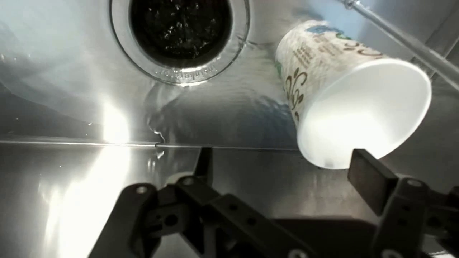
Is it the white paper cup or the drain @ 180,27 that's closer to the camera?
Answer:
The white paper cup.
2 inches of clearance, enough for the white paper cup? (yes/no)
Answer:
No.
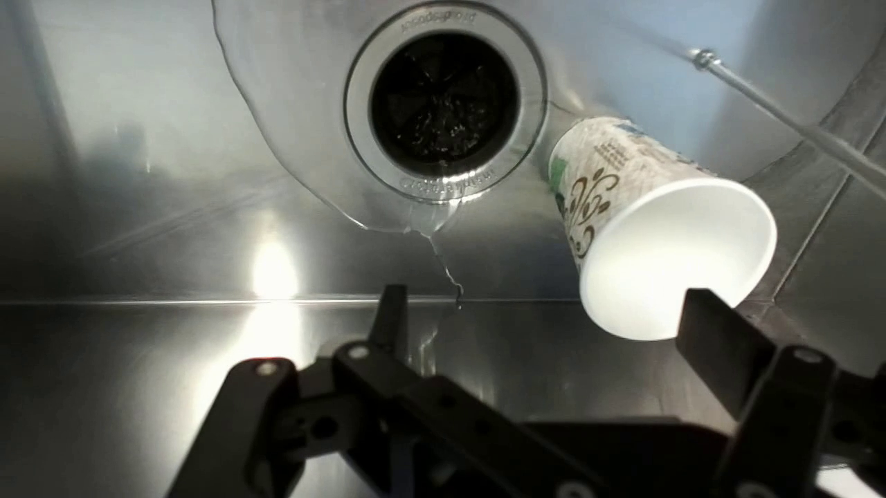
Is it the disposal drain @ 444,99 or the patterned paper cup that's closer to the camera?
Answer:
The patterned paper cup.
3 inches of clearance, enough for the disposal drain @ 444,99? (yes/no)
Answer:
No.
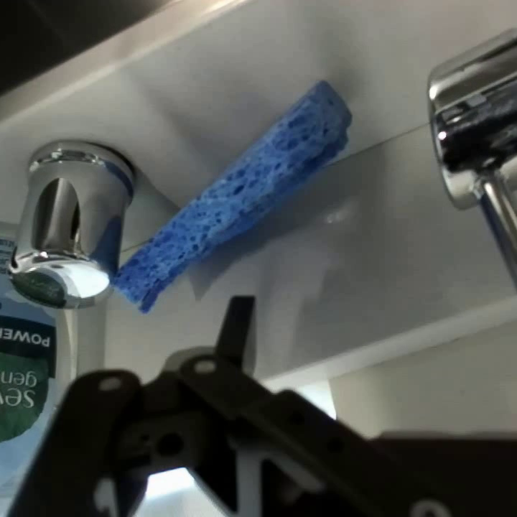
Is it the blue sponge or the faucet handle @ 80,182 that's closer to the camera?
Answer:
The blue sponge.
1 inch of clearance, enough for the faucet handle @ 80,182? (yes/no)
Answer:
No.
